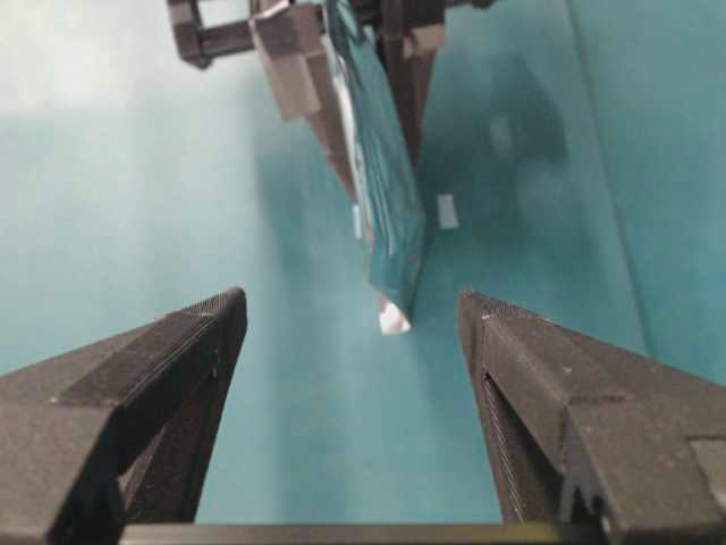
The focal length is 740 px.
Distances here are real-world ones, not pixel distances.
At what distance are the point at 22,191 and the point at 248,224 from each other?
13.0 centimetres

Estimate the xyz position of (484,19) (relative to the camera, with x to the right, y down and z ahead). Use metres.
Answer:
(0.070, -0.147, 0.411)

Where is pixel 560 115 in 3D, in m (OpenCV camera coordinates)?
(0.108, -0.090, 0.394)

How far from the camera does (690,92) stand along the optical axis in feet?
1.286

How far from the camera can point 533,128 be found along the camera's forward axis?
0.393 meters

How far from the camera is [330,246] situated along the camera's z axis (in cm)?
38.5

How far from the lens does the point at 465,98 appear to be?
40.0 centimetres

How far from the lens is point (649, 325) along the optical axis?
36.4 centimetres

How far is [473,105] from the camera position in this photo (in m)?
0.399

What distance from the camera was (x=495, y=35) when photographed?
1.338 ft

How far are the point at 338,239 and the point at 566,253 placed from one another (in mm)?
117

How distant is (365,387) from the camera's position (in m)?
0.368

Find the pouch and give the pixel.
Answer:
[391, 193]

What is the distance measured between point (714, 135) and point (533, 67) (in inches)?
3.95

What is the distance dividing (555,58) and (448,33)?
60 millimetres
